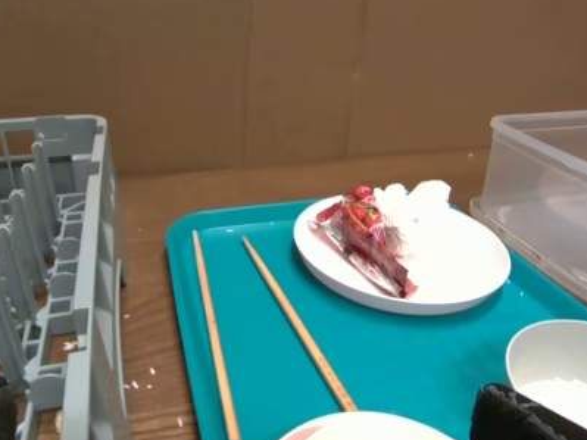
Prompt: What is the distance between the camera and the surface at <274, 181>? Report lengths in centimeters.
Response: 60

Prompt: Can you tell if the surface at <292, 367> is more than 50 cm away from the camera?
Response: No

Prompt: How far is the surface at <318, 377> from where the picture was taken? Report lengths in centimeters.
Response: 32

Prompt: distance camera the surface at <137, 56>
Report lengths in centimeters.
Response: 52

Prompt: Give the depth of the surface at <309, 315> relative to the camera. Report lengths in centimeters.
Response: 37

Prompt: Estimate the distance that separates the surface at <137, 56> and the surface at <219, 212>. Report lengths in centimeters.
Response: 21

